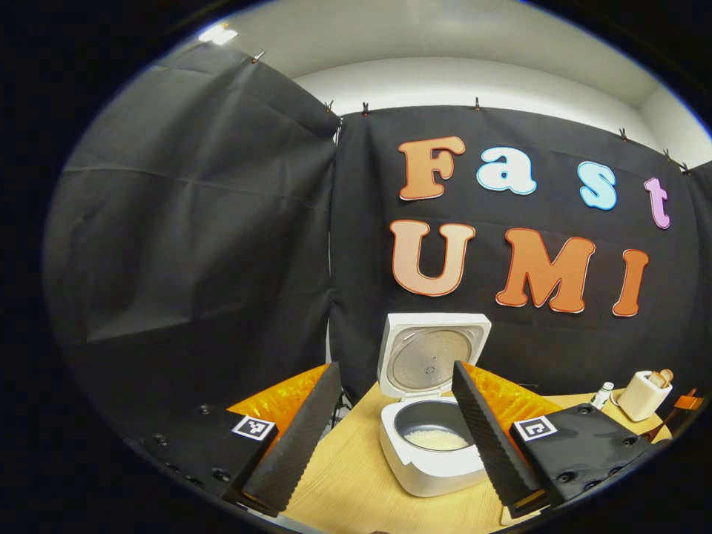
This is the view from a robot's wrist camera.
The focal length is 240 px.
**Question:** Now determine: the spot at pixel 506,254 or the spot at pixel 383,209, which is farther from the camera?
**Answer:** From the camera's viewpoint, the farther of the spot at pixel 506,254 and the spot at pixel 383,209 is the spot at pixel 383,209.

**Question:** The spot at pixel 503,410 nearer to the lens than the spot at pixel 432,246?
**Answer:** yes

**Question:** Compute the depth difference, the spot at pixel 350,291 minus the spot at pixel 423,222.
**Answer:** Seen from the camera, the spot at pixel 350,291 lies further off than the spot at pixel 423,222 by about 15.9 centimeters.

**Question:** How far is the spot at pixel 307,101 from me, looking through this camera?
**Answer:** In camera coordinates, the spot at pixel 307,101 has a depth of 81.5 centimeters.

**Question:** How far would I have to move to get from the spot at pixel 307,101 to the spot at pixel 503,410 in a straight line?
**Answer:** Going straight from the spot at pixel 307,101 to the spot at pixel 503,410 covers 122.4 centimeters.

